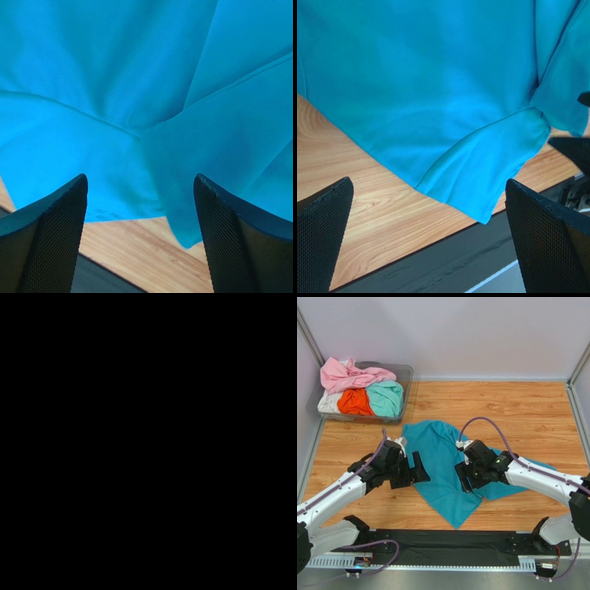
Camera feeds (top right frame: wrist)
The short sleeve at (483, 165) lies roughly 6 in from the fingertips.
